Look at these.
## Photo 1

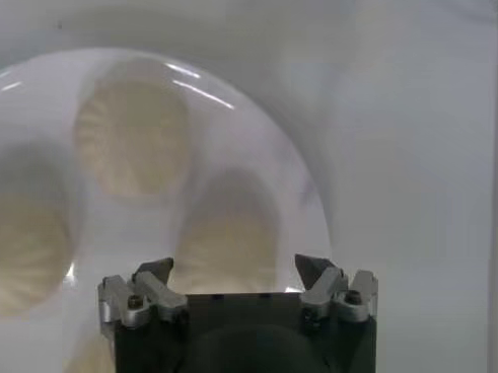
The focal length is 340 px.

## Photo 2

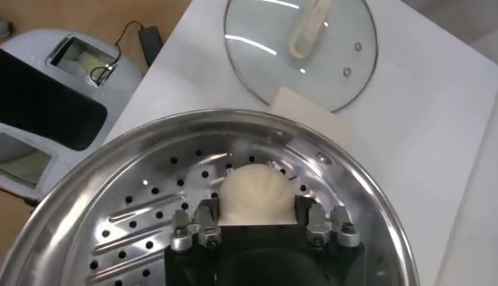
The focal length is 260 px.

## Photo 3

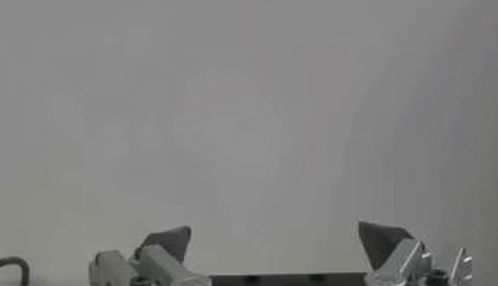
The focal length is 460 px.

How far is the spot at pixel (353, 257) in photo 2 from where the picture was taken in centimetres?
13.8
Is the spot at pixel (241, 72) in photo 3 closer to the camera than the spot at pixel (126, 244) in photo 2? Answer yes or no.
no
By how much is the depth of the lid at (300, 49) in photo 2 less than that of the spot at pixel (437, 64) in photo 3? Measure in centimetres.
11.7
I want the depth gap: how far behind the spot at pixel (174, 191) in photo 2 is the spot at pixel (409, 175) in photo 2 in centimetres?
20.6
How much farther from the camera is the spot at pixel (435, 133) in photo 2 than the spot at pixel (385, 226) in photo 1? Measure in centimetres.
16.8
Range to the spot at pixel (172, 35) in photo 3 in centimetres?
49.5
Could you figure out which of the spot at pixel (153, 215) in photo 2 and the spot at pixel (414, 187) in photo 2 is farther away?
spot at pixel (414, 187) in photo 2
